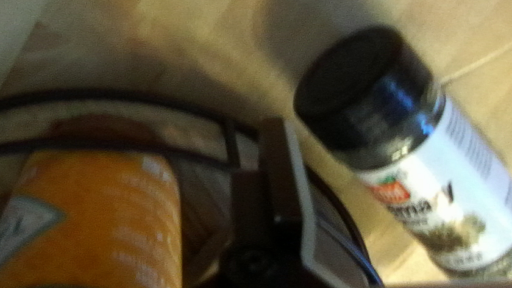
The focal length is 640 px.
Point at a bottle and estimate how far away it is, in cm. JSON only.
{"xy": [373, 106], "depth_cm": 20.3}
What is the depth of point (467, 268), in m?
0.24
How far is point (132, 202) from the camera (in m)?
0.18
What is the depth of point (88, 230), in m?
0.16
